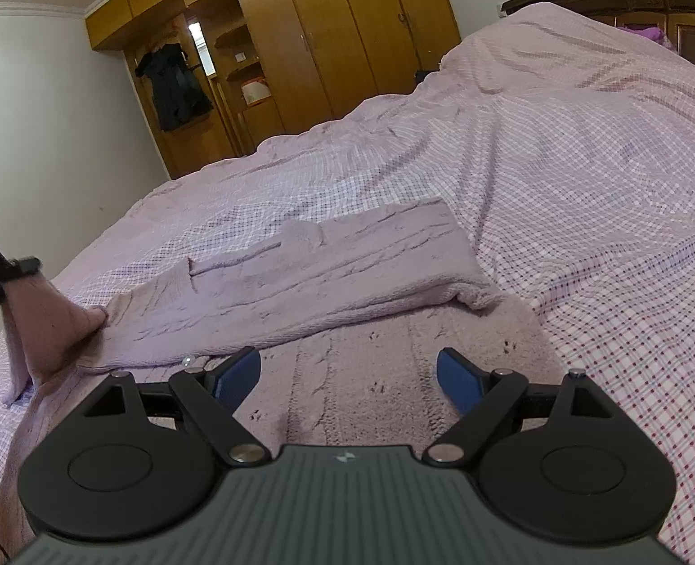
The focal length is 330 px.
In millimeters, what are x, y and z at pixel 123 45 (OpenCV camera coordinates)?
(-2312, -2406, 2168)

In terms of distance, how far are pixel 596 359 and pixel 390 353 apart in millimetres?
118

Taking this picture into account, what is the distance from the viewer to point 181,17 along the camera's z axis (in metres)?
2.12

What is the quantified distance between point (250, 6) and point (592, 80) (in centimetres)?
270.2

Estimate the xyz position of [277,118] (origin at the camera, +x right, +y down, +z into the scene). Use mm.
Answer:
(-618, -1437, 2629)

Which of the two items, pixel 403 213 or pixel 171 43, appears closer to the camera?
pixel 403 213

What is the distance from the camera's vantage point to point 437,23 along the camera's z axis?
7.172 ft

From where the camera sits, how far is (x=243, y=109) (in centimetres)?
267.5

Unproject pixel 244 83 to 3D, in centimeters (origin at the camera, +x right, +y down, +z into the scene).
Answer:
(-92.2, -176.7, 249.9)

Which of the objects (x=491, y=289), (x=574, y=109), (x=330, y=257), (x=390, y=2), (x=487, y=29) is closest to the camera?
(x=491, y=289)

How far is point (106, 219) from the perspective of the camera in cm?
204.5

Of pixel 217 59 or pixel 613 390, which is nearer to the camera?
pixel 613 390

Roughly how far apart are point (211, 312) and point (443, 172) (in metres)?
0.35

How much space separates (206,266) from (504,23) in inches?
53.99

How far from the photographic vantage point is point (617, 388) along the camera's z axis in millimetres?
115

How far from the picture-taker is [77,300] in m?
0.47

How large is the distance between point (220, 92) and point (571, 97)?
308.9cm

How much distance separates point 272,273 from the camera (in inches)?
12.94

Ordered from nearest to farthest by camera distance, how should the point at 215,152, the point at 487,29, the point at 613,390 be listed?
1. the point at 613,390
2. the point at 487,29
3. the point at 215,152

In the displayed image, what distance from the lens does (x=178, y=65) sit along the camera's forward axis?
2342mm

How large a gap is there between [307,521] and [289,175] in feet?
2.43

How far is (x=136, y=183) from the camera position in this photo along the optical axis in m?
2.47
